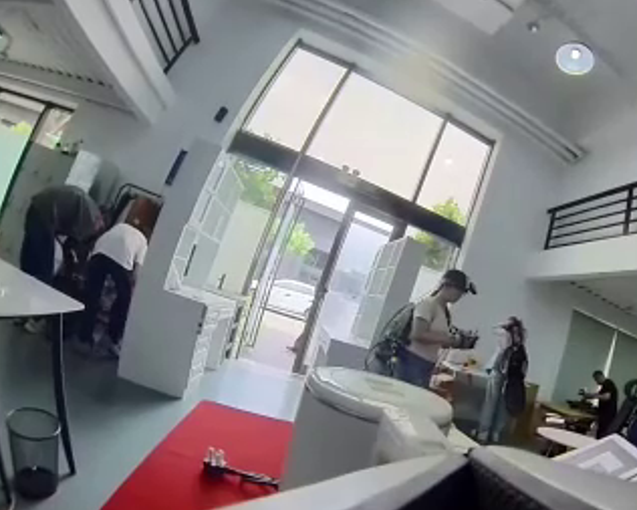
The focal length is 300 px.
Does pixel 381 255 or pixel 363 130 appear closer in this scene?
pixel 381 255

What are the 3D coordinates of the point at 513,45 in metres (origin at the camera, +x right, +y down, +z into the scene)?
(2.353, -3.129, 3.352)

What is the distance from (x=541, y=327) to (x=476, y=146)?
2904mm

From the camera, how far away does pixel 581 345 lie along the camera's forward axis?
339.0 cm

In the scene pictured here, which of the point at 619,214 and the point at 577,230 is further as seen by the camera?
the point at 577,230

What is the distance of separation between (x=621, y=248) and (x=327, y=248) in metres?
3.339

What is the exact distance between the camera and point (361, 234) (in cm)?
379.0

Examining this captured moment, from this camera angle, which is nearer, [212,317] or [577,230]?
[212,317]

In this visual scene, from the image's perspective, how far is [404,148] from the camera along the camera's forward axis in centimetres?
396.1

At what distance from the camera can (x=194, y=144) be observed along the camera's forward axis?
7.983 ft

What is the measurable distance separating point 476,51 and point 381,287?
366.8cm

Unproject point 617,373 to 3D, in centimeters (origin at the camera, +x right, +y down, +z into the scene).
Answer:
(501.6, 201.3, 322.5)

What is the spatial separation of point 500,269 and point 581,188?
5.508 ft

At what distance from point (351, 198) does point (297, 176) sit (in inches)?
27.49

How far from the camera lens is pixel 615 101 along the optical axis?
2805 millimetres

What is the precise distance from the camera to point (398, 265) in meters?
2.611

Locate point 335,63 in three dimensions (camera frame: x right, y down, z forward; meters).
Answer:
(0.059, -2.642, 4.127)

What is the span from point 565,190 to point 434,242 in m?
2.193

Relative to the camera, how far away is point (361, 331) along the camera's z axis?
284.1 cm

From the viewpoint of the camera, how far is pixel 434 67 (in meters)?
3.624

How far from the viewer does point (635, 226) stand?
6.819 feet
